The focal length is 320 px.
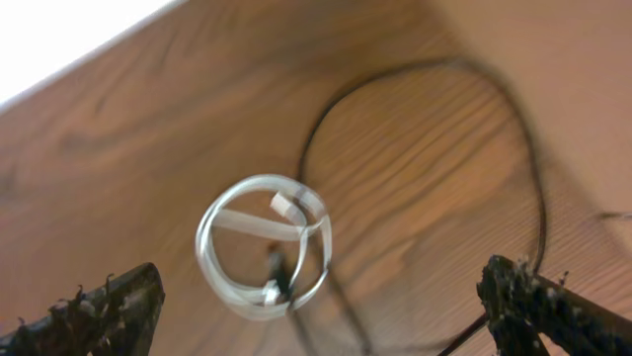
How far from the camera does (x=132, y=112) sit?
32.5 centimetres

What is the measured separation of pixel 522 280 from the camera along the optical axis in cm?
7.7

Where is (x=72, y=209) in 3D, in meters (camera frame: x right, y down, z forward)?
(-0.236, 0.032, 0.312)

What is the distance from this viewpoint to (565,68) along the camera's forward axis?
31.6 cm

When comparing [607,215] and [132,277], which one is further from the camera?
[607,215]

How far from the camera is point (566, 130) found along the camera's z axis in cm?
30.6

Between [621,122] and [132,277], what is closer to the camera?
[132,277]

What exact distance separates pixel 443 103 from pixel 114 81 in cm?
33.7

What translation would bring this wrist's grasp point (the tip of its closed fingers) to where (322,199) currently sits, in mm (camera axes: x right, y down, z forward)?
(9, -13, 210)

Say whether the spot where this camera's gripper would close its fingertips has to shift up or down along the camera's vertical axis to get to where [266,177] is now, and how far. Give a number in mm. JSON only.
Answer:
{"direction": "up", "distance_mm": 34}

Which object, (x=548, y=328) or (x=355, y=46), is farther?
(x=355, y=46)

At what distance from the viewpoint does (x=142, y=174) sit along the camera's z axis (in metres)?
0.315

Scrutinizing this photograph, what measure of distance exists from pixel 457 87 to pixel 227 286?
29.3cm

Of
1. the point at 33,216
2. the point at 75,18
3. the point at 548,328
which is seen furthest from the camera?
the point at 33,216

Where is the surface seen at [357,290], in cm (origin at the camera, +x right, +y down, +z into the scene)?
(4.1, 10.4, 29.2)

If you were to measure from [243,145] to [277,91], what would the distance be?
6.5cm

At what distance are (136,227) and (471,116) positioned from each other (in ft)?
1.124

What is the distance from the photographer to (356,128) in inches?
12.38

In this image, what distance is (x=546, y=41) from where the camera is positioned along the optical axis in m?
0.321

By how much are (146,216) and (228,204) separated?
3.19 inches

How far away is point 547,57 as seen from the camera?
0.318 meters

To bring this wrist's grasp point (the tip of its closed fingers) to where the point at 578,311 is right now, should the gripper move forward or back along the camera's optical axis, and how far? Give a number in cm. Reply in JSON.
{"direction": "back", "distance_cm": 3.1}

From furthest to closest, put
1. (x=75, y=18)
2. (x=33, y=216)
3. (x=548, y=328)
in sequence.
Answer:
(x=33, y=216), (x=75, y=18), (x=548, y=328)

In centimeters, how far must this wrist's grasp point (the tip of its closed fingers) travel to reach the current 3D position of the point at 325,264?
20.6

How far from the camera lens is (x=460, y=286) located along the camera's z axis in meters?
0.289

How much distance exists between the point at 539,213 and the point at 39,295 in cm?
47.6

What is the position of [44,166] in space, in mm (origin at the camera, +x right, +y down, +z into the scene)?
(-270, -10, 319)
